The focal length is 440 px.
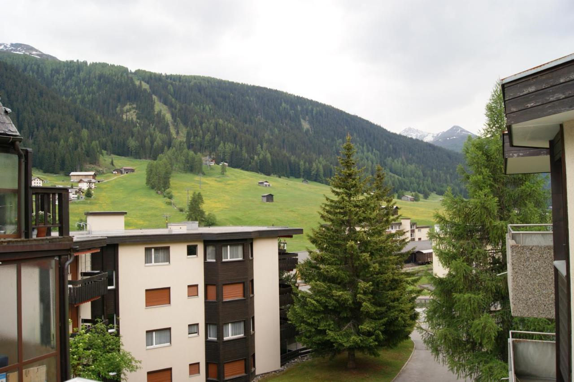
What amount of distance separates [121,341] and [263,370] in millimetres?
9736

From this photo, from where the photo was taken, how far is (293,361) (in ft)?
106

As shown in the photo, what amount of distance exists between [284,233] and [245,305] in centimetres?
590

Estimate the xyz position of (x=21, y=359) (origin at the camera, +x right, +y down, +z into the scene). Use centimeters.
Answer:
(-498, 317, 827)

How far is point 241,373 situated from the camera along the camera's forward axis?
28.1 metres

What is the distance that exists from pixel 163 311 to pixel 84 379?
23021mm

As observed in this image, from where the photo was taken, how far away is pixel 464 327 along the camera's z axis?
19875mm

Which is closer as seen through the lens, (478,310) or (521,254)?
(521,254)

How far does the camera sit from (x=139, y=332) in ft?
84.3

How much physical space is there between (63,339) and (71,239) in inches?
82.6

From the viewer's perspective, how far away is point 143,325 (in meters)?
25.9

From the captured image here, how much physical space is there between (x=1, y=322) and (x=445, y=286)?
18120 mm

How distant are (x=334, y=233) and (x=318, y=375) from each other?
9.01 m

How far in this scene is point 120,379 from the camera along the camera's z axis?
64.6 feet

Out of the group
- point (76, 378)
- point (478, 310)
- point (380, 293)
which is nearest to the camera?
point (76, 378)

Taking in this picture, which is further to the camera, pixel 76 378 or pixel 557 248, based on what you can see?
pixel 557 248

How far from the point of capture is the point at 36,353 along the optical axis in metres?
8.62

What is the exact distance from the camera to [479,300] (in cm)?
1869

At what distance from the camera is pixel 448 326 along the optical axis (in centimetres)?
2069

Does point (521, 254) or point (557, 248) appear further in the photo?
point (521, 254)

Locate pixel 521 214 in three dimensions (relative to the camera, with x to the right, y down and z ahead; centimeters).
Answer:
(1022, 101, 1923)

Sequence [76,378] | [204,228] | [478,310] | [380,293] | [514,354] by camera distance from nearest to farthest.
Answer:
[76,378]
[514,354]
[478,310]
[380,293]
[204,228]

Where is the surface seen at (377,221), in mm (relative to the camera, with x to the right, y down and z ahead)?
(7215, 2417, 35219)
